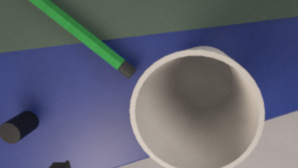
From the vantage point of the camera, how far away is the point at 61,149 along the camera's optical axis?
12.12 inches

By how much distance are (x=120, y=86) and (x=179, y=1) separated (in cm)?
8.8

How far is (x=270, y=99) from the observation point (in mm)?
250

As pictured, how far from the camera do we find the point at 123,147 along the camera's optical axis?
0.960 ft

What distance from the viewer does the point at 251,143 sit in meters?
0.172

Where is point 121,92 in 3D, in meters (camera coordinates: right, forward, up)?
(-0.024, 0.278, -0.008)

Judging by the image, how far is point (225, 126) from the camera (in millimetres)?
219

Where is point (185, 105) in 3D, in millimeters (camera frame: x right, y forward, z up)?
(31, 257, -18)

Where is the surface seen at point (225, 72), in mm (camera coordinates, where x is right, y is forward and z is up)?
(62, 249, 10)

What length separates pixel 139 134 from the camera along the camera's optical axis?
186 millimetres

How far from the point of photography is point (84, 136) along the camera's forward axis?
0.299m

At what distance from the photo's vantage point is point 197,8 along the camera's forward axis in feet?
0.798

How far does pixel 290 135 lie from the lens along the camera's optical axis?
0.859 m
